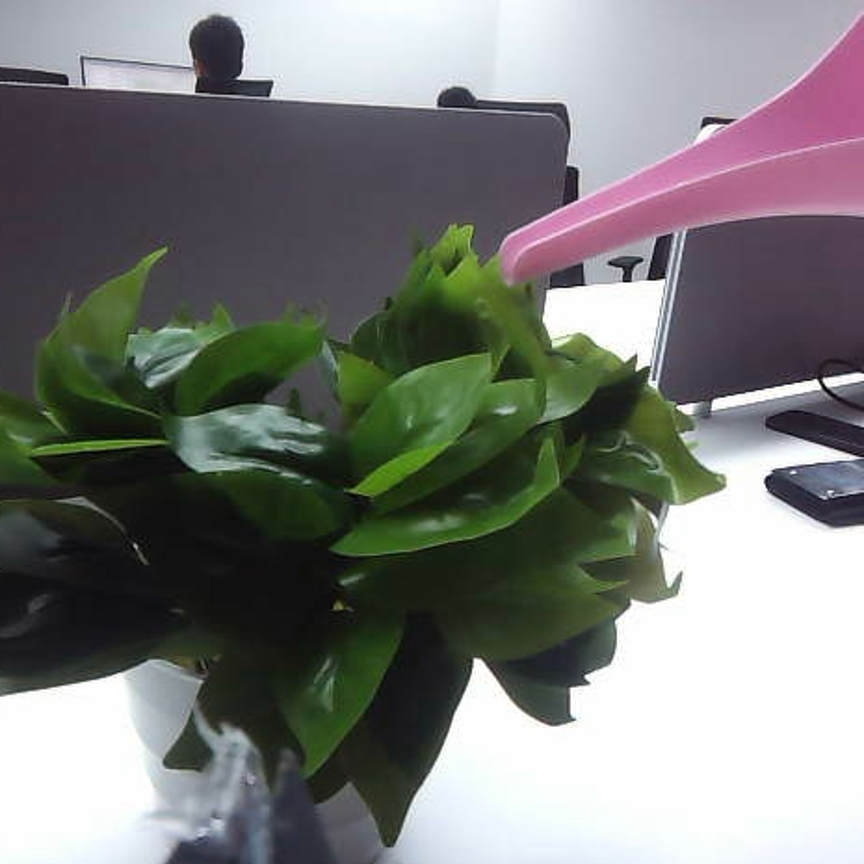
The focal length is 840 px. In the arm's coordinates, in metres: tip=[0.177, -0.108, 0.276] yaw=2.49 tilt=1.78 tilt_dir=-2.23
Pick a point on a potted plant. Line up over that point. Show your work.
Potted plant: at (348, 500)
Spot straight below the gripper: below the picture
Offset right in the picture ~ 0.010 m
Offset up in the picture ~ 0.155 m
Picture right, in the arm's axes = (cos(yaw), sin(yaw)) = (cos(2.49), sin(2.49)) = (-0.795, 0.606)
Picture up, in the arm's axes = (-sin(yaw), cos(yaw)) = (-0.606, -0.795)
Move = offset right * picture right + offset up * picture up = 0.010 * (-0.795, 0.606) + 0.155 * (-0.606, -0.795) = (-0.102, -0.117) m
Target = tip + move = (0.177, -0.108) + (-0.102, -0.117) = (0.075, -0.225) m
Distance to move = sqrt((-0.102)**2 + (-0.117)**2) = 0.155 m
Already lined up (within 0.02 m)? 0.155 >= 0.02, so no
